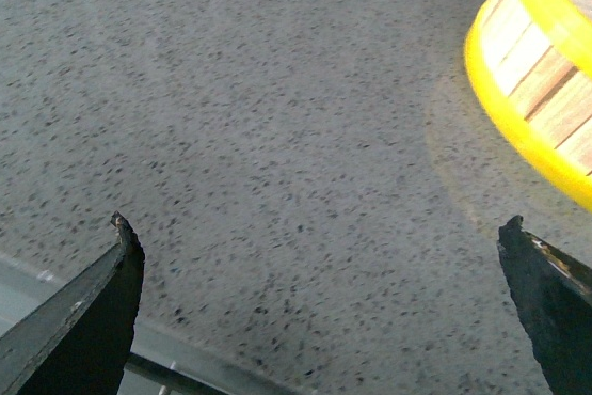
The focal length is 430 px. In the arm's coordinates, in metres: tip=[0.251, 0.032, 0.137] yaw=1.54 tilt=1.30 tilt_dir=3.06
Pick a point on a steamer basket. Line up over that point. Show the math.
Steamer basket: pixel (541, 48)
Spot straight below the gripper: (269, 339)
Gap right in the image ≈ 0.118 m
Gap up in the image ≈ 0.121 m
Image right, in the arm's axes = (cos(yaw), sin(yaw)) = (cos(1.54), sin(1.54)) = (0.031, 1.000)
Image up, in the arm's axes = (-sin(yaw), cos(yaw)) = (-1.000, 0.031)
Move = gap right * image right + gap up * image up = 0.118 * (0.031, 1.000) + 0.121 * (-1.000, 0.031) = (-0.117, 0.122) m
New position = tip + move = (0.251, 0.032) + (-0.117, 0.122) = (0.134, 0.154) m
Distance to move = sqrt((-0.117)^2 + 0.122^2) = 0.169 m
Already lined up (within 0.02 m)? 0.169 >= 0.02, so no
